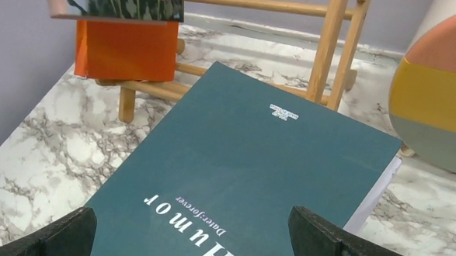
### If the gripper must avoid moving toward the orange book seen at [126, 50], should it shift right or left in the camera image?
Right

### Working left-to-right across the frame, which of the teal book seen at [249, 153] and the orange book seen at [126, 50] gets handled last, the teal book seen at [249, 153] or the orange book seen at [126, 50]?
The teal book

